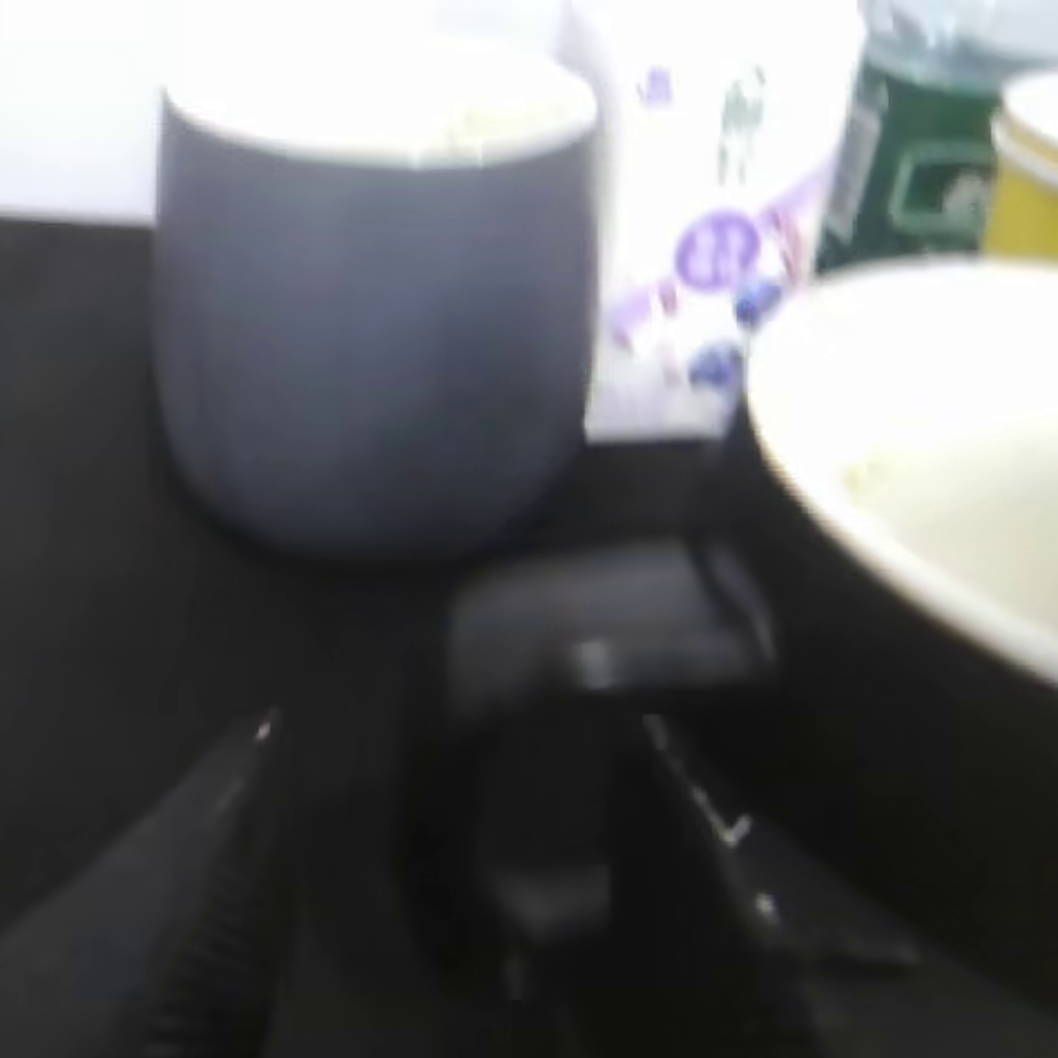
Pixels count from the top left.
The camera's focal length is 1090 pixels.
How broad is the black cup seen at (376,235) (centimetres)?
Maybe 8.3 centimetres.
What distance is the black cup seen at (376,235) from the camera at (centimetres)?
The depth is 17.4 centimetres.
